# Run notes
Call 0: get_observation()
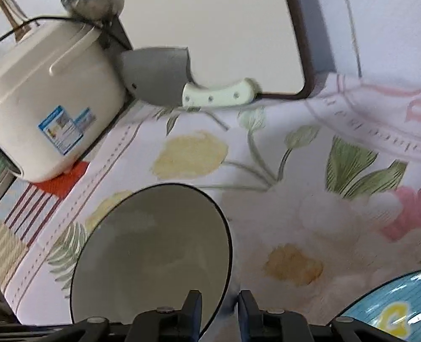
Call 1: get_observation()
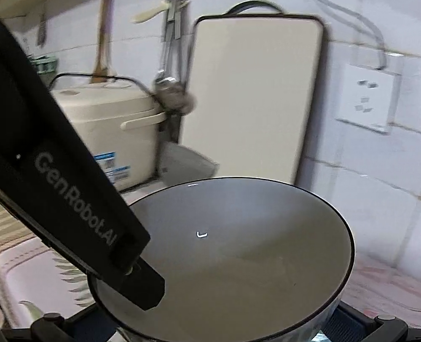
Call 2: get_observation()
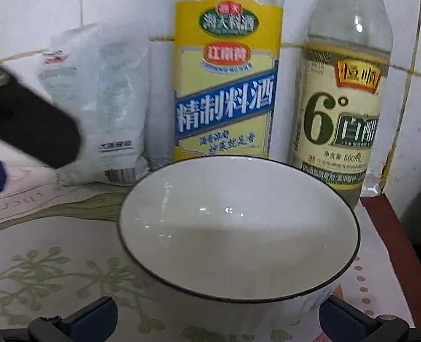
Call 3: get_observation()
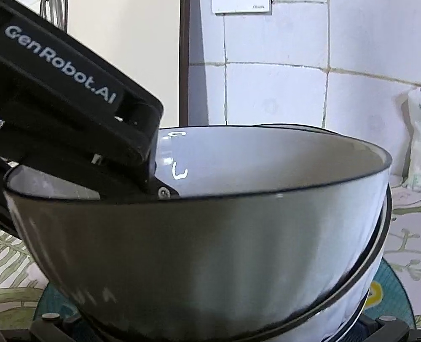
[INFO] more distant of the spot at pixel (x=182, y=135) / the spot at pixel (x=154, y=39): the spot at pixel (x=154, y=39)
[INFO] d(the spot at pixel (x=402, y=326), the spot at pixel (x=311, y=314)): 3.6 centimeters
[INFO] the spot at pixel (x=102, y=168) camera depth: 8.4 centimeters
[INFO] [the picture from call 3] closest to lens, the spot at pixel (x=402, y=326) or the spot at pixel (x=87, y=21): the spot at pixel (x=402, y=326)
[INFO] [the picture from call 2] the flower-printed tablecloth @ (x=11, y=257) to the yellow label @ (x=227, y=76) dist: 20.0 centimeters
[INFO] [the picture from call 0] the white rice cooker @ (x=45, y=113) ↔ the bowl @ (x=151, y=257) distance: 32.7 centimeters
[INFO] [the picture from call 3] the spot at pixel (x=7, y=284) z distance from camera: 22.1 centimeters
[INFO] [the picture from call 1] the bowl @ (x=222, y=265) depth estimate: 16.1 centimeters
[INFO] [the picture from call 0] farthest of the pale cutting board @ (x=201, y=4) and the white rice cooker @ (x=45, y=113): the white rice cooker
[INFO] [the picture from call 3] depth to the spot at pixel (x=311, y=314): 6.5 centimeters
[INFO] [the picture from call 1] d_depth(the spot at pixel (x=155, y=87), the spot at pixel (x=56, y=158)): 55.2 centimeters
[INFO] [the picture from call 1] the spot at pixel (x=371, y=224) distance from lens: 46.2 centimeters
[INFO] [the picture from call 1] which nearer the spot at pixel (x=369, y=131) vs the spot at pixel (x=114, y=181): the spot at pixel (x=369, y=131)
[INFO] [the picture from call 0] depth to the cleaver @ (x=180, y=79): 43.1 centimeters
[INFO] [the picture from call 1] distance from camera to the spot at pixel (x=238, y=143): 55.7 centimeters
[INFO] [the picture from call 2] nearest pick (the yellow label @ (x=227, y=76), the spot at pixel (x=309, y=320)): the spot at pixel (x=309, y=320)
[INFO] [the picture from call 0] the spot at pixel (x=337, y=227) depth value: 22.9 centimeters
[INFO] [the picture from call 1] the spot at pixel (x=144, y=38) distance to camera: 72.4 centimeters
